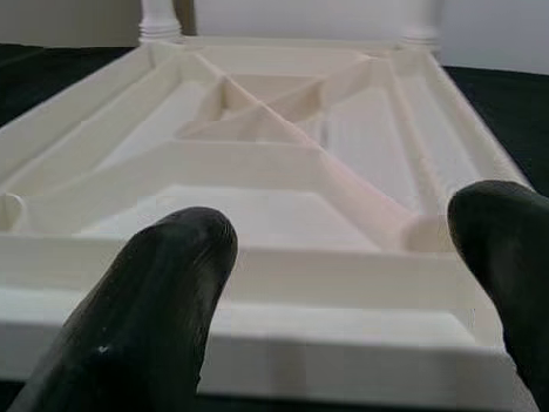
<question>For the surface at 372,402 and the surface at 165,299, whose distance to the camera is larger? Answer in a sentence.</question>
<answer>Of the pair the surface at 372,402 and the surface at 165,299, the one farther out is the surface at 372,402.</answer>
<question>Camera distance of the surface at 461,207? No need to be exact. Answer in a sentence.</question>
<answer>The scene depth at the surface at 461,207 is 0.10 m.</answer>
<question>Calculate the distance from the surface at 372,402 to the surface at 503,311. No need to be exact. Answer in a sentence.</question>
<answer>As the crow flies, the surface at 372,402 to the surface at 503,311 is 0.12 m.</answer>
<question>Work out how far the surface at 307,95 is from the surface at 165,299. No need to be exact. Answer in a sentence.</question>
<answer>Going straight from the surface at 307,95 to the surface at 165,299 covers 0.39 m.</answer>
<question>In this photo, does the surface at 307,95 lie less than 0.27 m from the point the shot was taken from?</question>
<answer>nope</answer>
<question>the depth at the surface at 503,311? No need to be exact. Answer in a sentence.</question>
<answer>In this image, the depth of the surface at 503,311 is roughly 0.08 m.</answer>
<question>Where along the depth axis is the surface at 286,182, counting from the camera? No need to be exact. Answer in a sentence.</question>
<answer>The surface at 286,182 appears at a camera distance of 0.31 m.</answer>
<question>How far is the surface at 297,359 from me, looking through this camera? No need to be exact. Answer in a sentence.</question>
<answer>The surface at 297,359 lies at roughly 0.18 m from the camera.</answer>
